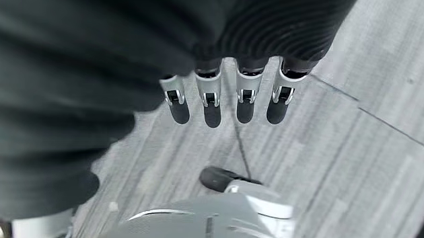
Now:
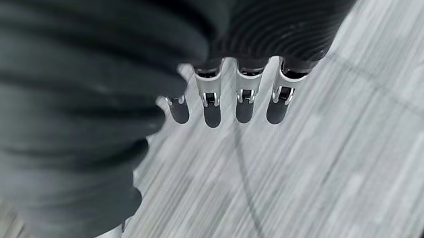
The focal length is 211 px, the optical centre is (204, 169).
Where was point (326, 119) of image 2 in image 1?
[309, 146]
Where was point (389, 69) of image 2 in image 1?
[377, 89]
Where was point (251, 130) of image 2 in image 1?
[233, 159]
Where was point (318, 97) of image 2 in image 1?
[301, 122]
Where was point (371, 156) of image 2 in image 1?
[355, 183]
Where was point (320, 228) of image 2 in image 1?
out of view
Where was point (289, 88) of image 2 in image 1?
on the gripper
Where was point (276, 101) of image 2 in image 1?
on the gripper
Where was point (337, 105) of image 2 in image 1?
[321, 130]
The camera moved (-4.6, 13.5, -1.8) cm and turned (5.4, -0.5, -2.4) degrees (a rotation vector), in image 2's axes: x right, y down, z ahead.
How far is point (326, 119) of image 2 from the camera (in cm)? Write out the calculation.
In image 1: (309, 146)
Lens distortion: small
Corrected for the turn = (309, 146) rotated by (-5.4, 0.5, 2.4) degrees = (311, 170)
Shift in y = 170 - 119 = 51 px
Pixels from centre = 170 - 169 = 1 px
Depth = (focal length × move down - pixels from centre × move ahead) / shift = (211 × 13.5 - 1 × (-1.8)) / 51 = (2848.5 - (-1.8)) / 51 = 2850.3 / 51 = 55.9 cm
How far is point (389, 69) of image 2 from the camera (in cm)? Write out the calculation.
In image 1: (377, 89)
Lens distortion: small
Corrected for the turn = (377, 89) rotated by (-5.4, 0.5, 2.4) degrees = (378, 118)
Shift in y = 118 - 69 = 49 px
Pixels from centre = 118 - 169 = -51 px
Depth = (focal length × move down - pixels from centre × move ahead) / shift = (211 × 13.5 - (-51) × (-1.8)) / 49 = (2848.5 - 91.8) / 49 = 2756.7 / 49 = 56.3 cm
